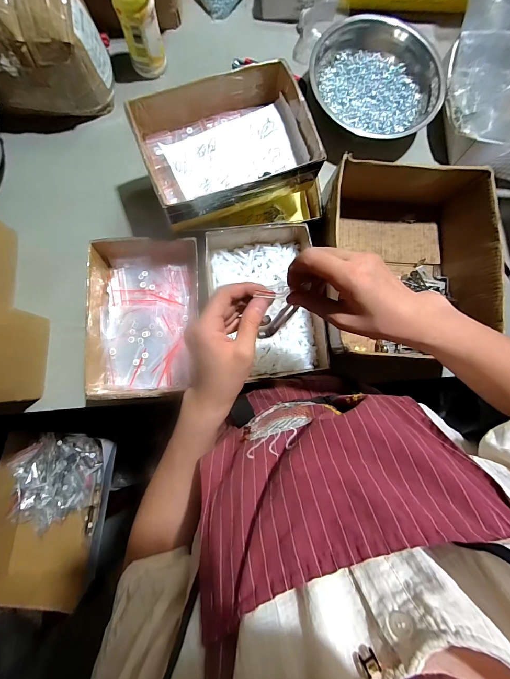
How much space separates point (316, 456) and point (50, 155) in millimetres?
678

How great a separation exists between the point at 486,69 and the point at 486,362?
0.616 metres

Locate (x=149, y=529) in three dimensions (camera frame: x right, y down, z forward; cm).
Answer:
(-11.8, 21.3, 33.4)

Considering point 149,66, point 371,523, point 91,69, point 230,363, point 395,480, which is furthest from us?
point 149,66

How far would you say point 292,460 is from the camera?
0.248 m

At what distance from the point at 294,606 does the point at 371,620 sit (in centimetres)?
4.6

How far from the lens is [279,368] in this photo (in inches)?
19.49

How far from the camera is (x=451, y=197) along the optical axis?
1.764 ft

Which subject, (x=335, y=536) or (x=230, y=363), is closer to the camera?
(x=335, y=536)

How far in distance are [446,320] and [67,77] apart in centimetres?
65.6

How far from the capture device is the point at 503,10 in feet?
1.699

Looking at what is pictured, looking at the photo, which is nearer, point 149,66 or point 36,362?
point 36,362

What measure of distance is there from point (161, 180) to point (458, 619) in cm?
57.0

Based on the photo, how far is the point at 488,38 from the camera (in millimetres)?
538

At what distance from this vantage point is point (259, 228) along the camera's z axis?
49.1cm

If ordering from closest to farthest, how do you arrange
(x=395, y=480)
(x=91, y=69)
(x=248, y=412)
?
(x=395, y=480) < (x=248, y=412) < (x=91, y=69)

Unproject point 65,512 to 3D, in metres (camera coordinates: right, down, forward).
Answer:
(-0.448, 0.409, 0.697)

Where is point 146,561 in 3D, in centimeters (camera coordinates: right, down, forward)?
(-11.7, 23.8, 32.0)

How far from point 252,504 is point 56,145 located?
27.05 inches

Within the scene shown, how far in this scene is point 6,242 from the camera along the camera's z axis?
492 mm

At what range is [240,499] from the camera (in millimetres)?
252

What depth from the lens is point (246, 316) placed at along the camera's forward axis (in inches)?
12.19
